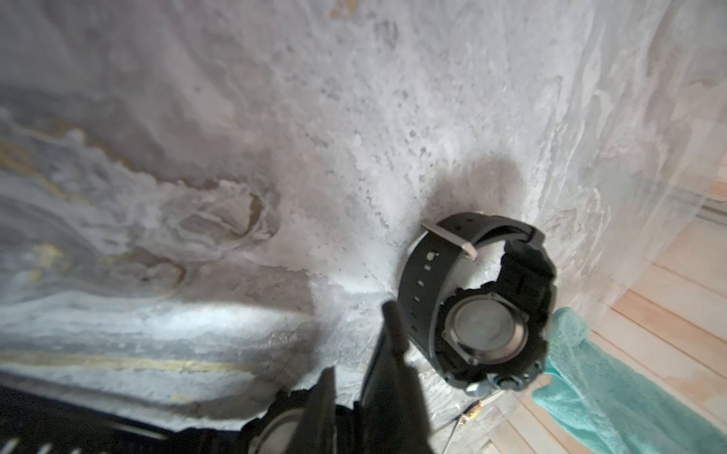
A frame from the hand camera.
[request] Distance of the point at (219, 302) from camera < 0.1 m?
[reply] yep
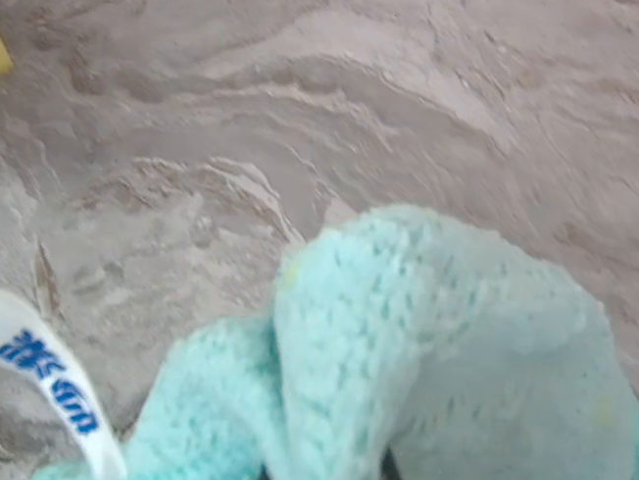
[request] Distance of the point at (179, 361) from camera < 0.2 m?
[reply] yep
